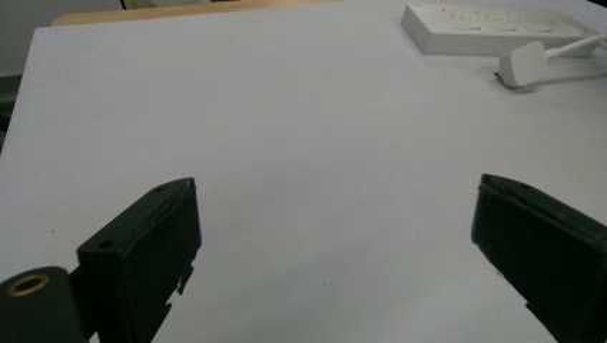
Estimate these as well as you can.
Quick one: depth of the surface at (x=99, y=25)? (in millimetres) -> 336
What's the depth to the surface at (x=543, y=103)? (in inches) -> 11.6
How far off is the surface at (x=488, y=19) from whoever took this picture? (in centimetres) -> 36.6
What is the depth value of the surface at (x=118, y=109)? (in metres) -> 0.246
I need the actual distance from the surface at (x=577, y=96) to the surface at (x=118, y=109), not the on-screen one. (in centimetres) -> 42.7
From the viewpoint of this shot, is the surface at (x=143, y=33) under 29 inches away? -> yes
